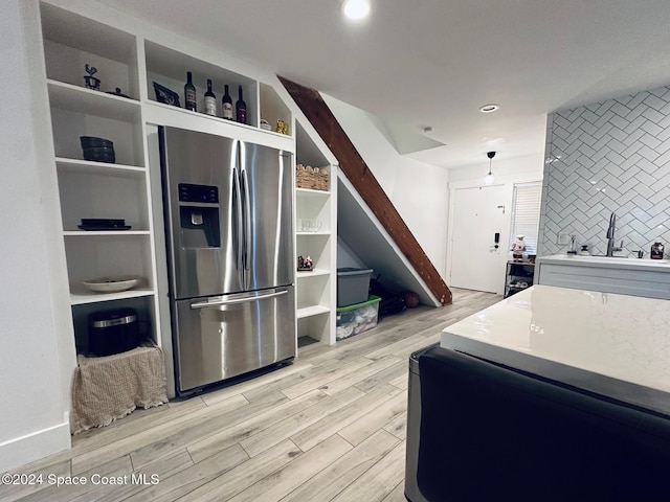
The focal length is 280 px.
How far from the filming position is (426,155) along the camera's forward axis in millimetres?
4707

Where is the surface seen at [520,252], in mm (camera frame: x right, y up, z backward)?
(3142, -27, -4777)

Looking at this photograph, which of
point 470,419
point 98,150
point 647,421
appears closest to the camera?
point 647,421

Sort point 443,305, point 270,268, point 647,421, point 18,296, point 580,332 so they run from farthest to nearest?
1. point 443,305
2. point 270,268
3. point 18,296
4. point 580,332
5. point 647,421

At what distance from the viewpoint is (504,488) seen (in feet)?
2.03

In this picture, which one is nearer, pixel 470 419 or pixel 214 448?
pixel 470 419

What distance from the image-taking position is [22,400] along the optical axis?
145cm

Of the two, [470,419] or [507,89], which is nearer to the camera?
[470,419]

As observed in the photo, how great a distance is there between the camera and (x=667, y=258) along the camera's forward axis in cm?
252

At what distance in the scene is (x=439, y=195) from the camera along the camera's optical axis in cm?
565

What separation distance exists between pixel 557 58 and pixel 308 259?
2.59 meters

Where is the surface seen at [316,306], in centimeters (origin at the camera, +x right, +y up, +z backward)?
(-20, -60, -305)

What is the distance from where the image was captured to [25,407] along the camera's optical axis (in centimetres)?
145

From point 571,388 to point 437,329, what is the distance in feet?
10.00

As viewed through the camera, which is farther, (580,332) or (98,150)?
(98,150)

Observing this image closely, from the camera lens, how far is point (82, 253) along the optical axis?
6.42ft

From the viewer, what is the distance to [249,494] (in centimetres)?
131

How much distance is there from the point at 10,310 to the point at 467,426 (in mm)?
2050

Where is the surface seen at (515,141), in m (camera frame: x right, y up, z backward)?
(2.52, 1.52, -3.94)

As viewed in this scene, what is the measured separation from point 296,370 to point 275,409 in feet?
1.77

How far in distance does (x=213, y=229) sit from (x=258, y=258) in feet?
1.30

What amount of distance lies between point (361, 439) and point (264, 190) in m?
1.83

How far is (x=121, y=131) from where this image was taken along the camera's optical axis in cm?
204
